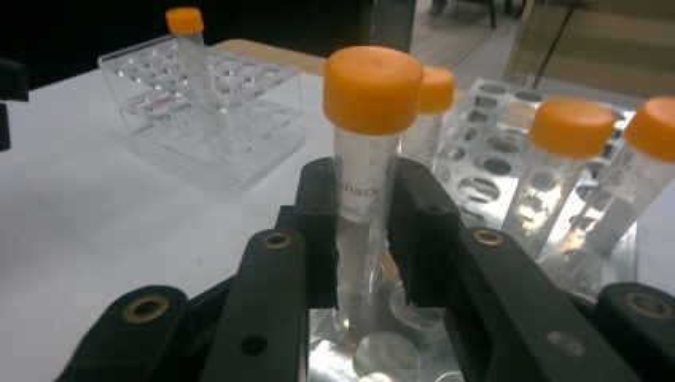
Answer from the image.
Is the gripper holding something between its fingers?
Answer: Yes, it is.
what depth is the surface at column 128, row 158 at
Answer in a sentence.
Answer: Seen from the camera, the surface at column 128, row 158 lies at a depth of 306 mm.
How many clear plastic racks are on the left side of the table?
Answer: Just one.
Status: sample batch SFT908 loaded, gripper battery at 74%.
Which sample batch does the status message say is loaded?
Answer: The loaded sample batch is SFT908.
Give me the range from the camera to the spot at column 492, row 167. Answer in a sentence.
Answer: The camera depth at the spot at column 492, row 167 is 173 mm.
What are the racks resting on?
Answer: They are resting on a white tabletop.
